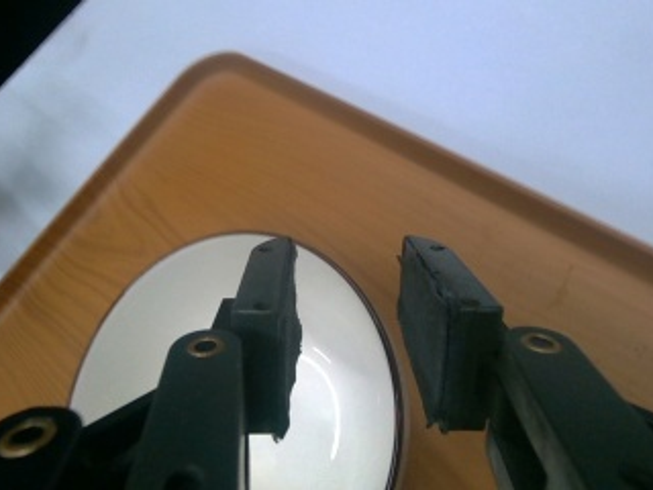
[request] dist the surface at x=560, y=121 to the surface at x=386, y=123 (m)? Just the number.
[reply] 0.077
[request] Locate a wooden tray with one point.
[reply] x=213, y=154
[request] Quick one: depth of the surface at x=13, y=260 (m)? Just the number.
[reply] 0.289
